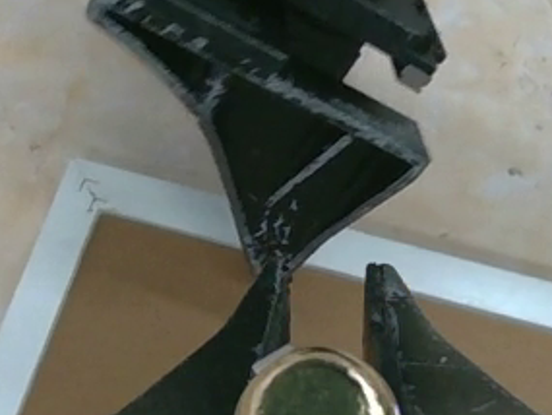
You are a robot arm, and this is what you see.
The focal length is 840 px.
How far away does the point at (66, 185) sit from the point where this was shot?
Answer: 13.0 in.
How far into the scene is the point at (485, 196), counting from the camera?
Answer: 14.0 in.
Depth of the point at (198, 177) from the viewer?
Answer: 14.1 in.
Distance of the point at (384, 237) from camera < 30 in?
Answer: Yes.
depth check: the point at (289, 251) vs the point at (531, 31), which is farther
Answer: The point at (531, 31).
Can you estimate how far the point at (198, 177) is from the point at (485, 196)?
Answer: 4.8 in.
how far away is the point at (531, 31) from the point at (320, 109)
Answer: 8.0 in.
